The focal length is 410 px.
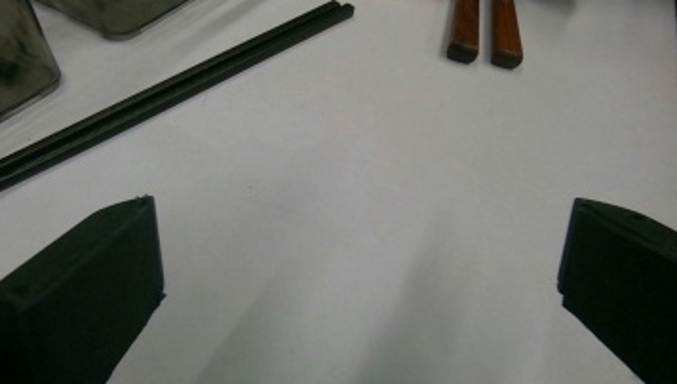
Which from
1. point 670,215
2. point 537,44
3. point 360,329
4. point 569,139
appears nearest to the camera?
point 360,329

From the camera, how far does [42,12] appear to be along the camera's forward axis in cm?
19.9

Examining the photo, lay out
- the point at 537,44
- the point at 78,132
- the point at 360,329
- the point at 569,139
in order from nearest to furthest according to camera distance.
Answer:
1. the point at 360,329
2. the point at 78,132
3. the point at 569,139
4. the point at 537,44

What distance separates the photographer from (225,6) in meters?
0.226

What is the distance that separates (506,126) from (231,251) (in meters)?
0.144

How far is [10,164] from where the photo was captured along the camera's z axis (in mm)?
143

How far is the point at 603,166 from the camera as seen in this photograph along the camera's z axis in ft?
0.645

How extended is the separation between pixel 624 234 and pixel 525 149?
13.0 centimetres

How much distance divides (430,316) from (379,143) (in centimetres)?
7.7

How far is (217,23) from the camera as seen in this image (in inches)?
8.49

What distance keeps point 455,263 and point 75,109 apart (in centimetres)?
16.4

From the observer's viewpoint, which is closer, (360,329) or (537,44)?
(360,329)

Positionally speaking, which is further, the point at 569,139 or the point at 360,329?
the point at 569,139

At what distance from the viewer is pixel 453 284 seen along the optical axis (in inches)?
5.79

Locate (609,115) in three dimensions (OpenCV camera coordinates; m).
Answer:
(0.143, -0.041, 0.222)

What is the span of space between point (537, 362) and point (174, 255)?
12.3cm

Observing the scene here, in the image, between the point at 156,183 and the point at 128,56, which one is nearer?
the point at 156,183

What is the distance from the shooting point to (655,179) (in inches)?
7.75

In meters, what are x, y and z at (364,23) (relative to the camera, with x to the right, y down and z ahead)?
(0.015, -0.097, 0.238)

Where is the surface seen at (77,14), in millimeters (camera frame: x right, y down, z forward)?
(-127, -86, 193)

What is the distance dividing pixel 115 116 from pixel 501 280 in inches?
6.40

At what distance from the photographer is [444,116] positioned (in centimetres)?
19.9

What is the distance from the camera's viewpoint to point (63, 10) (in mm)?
196
